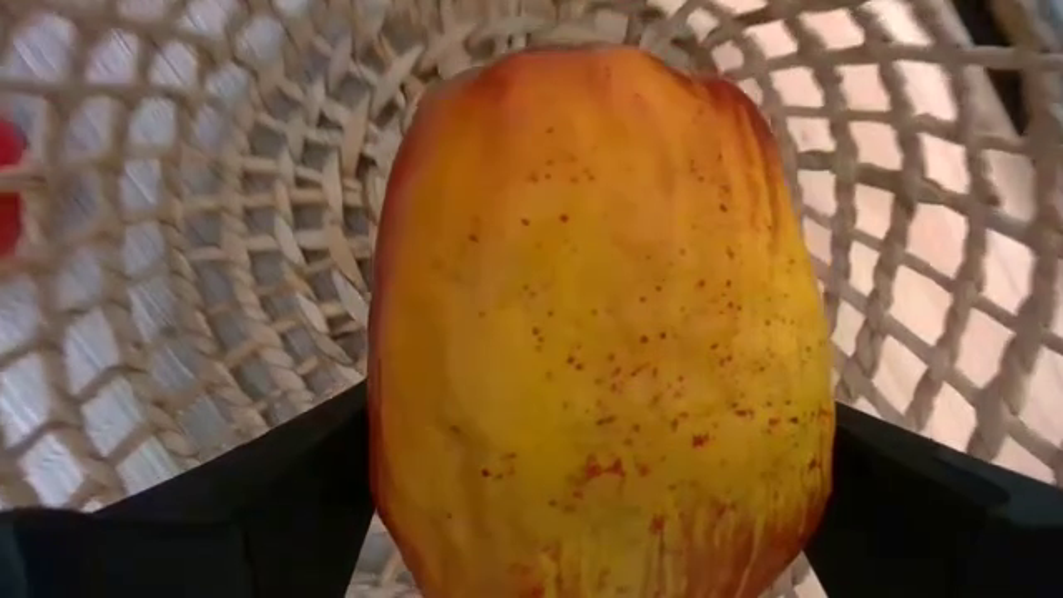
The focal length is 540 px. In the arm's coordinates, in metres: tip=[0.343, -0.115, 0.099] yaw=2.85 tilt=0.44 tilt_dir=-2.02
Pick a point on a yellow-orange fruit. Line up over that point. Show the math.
Yellow-orange fruit: at (598, 316)
Where the gripper would land: (581, 393)
Error right in the picture ~ -0.005 m (measured in the arm's xy plane; from this camera angle, the point appears right of the landing spot)
Error up in the picture ~ 0.013 m
Picture right, in the arm's axes = (cos(yaw), sin(yaw)) = (cos(2.85), sin(2.85)) = (-0.958, 0.287)
Picture up, in the arm's axes = (-sin(yaw), cos(yaw)) = (-0.287, -0.958)
Move = error right * picture right + error up * picture up = -0.005 * (-0.958, 0.287) + 0.013 * (-0.287, -0.958) = (0.001, -0.014) m
New position = tip + move = (0.343, -0.115) + (0.001, -0.014) = (0.344, -0.129) m
Length of the move = sqrt(0.001**2 + (-0.014)**2) = 0.014 m
Lined up before the move (within 0.02 m)? 0.014 < 0.02, so yes
